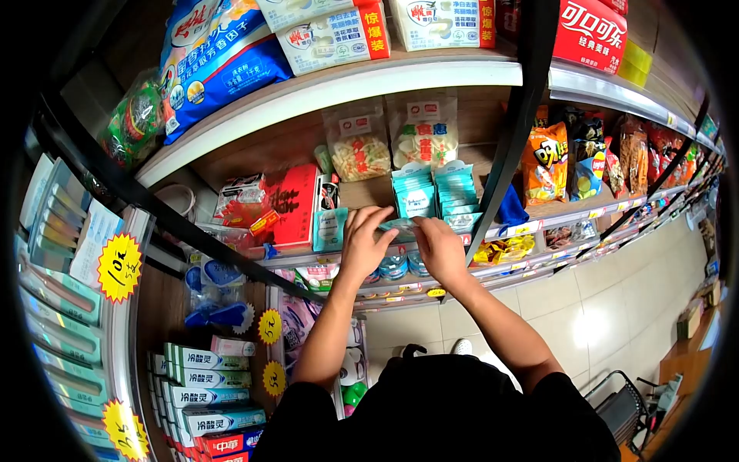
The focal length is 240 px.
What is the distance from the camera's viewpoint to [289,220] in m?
0.629

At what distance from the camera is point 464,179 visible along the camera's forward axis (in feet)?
1.643

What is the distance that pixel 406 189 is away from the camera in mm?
522

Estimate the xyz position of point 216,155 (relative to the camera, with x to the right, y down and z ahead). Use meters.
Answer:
(-0.518, -0.234, 0.616)

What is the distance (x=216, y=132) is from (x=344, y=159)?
0.412 metres

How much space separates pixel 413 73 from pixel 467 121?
1.597ft

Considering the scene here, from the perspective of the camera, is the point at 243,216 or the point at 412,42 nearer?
the point at 412,42

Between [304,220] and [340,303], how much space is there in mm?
295

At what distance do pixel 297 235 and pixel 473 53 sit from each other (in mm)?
554

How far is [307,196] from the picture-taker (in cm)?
65.6

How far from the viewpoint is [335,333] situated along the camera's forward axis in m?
0.397

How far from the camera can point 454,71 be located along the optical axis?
7.55 inches

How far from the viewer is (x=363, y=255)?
1.361ft

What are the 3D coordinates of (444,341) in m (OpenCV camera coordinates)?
(0.474, 0.786, 1.441)

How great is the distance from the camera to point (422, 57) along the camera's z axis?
0.192m

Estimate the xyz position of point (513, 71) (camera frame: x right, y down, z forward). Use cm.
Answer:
(15.0, -17.0, 18.2)

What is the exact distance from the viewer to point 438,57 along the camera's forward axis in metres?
0.188

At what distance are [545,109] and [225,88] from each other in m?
0.738

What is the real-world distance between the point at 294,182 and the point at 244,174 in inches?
8.73
